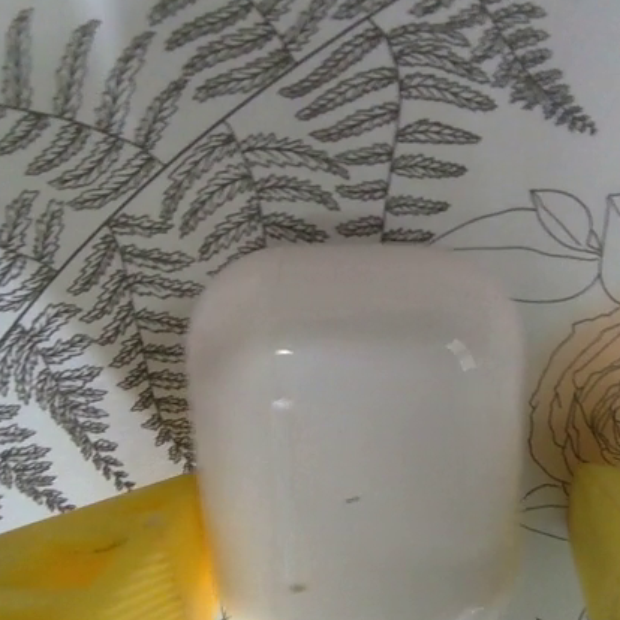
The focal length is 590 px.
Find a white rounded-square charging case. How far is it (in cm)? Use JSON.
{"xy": [357, 372], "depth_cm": 6.8}
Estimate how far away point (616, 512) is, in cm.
7.4
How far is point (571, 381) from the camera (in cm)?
8.9
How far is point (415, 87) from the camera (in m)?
0.081
